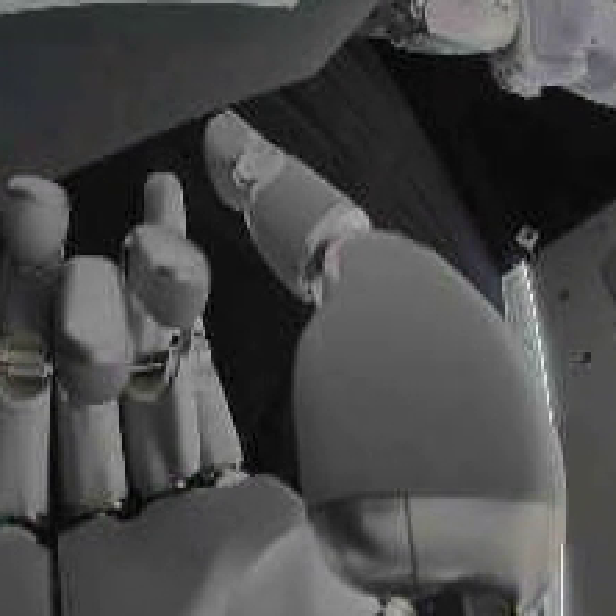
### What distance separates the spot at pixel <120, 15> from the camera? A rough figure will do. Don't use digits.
One hundred seventy-nine millimetres

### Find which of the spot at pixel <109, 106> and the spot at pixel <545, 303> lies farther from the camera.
The spot at pixel <545, 303>

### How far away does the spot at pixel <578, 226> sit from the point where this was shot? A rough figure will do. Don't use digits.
Two thousand three hundred twenty-one millimetres

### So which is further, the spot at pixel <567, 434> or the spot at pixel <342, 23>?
The spot at pixel <567, 434>

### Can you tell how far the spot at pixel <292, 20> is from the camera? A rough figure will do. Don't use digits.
Four hundred fifteen millimetres

